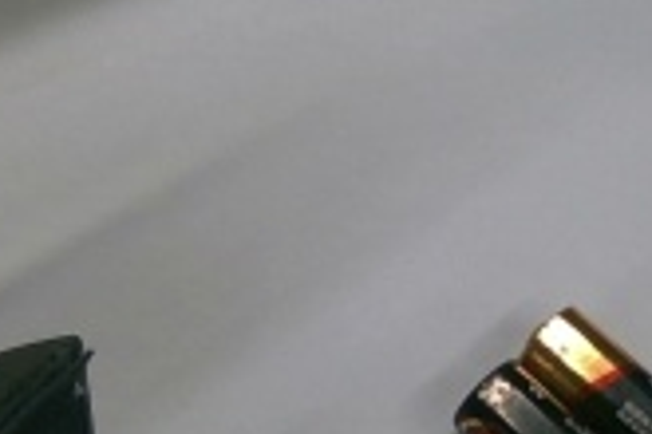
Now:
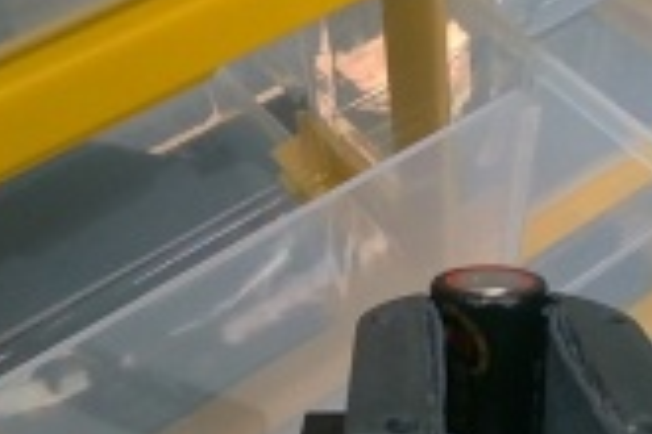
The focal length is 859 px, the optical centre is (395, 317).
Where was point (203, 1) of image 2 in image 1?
out of view
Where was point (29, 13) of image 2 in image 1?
out of view
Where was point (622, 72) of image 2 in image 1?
out of view
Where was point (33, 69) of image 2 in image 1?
out of view
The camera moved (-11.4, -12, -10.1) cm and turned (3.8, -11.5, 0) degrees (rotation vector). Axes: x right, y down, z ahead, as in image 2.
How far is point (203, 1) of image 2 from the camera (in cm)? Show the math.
Same point in image 1: out of view, so can't triangulate
Depth ≈ 11.4 cm
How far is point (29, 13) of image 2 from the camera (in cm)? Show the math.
Same point in image 1: out of view, so can't triangulate
Depth ≈ 10.5 cm
